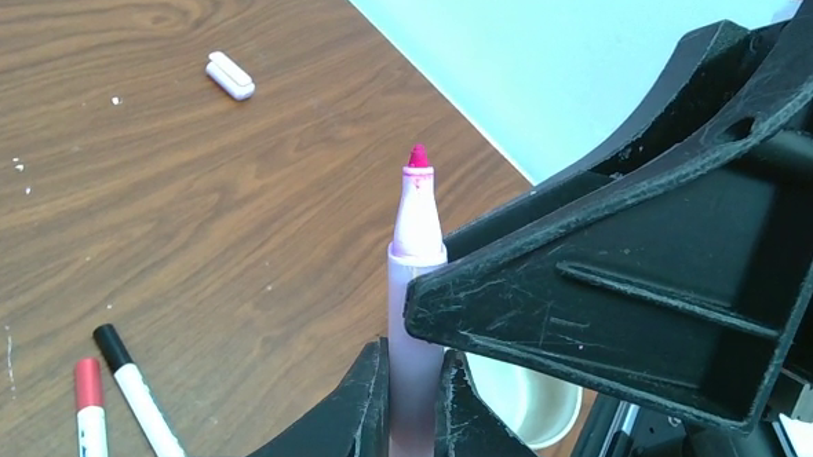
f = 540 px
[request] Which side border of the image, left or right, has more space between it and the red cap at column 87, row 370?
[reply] right
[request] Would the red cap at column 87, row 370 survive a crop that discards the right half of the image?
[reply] yes
